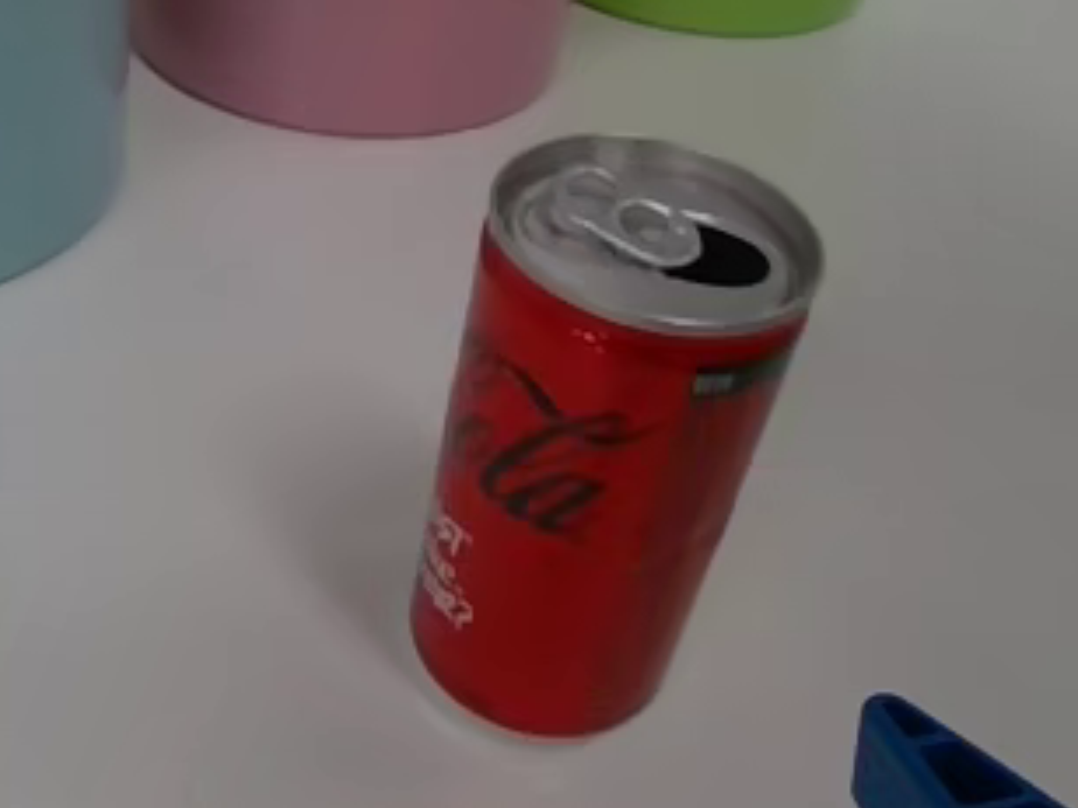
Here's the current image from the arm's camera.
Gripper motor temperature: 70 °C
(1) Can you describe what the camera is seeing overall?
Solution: A red cola can with an opened silver top stands on a plain, pale surface. Behind it are the lower parts of a light blue, a pink and a green rounded object, all cut off by the frame. A dark blue piece, probably part of the gripper, shows in the bottom right corner.
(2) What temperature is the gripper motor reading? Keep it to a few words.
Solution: 70 °C
(3) Need the can located at (607, 442)'s length.
Solution: 112 mm
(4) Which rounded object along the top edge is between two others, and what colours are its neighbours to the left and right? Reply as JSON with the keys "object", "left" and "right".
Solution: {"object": "pink rounded object", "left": "light blue", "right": "green"}
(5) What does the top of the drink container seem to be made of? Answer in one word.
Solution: Metal
(6) The can located at (607, 442) width?
Solution: 50 mm
